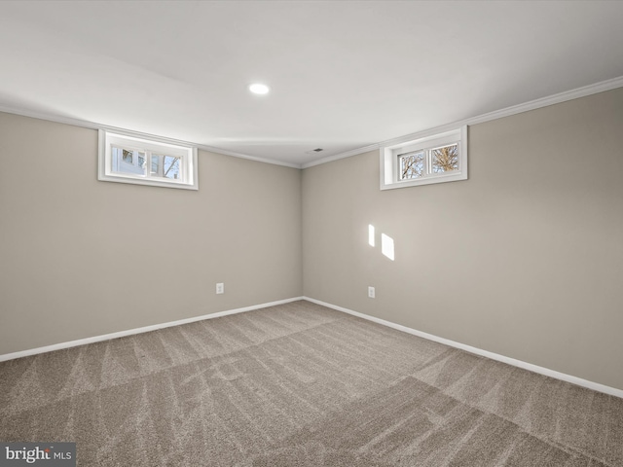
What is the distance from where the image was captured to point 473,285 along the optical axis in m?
2.79

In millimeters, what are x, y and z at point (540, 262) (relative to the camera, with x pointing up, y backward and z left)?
(-243, -2393, -1936)

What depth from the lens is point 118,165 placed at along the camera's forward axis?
10.6 ft

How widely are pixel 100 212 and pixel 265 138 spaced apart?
1972 millimetres

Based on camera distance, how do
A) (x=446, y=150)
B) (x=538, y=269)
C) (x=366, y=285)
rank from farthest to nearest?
(x=366, y=285) → (x=446, y=150) → (x=538, y=269)

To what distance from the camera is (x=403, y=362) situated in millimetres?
2582

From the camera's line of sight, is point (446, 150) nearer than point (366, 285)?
Yes

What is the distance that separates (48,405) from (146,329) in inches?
55.1

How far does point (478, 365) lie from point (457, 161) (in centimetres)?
206

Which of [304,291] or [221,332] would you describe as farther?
[304,291]

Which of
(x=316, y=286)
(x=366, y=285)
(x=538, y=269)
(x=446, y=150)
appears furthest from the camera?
(x=316, y=286)

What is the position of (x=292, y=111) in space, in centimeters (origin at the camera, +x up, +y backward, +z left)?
(114, -265, 18)

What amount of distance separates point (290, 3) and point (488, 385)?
9.32ft

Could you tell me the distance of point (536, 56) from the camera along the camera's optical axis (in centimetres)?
180

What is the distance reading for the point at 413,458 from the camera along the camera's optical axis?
4.90 ft

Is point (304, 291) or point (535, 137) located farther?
point (304, 291)

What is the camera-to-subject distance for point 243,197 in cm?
413

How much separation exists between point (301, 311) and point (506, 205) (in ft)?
9.21

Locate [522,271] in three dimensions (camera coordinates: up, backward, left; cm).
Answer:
(-34, -249, -185)

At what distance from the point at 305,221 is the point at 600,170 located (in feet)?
11.4

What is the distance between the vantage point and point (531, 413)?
186cm

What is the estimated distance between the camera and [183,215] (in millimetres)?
3592

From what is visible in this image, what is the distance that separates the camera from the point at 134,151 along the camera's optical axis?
339cm
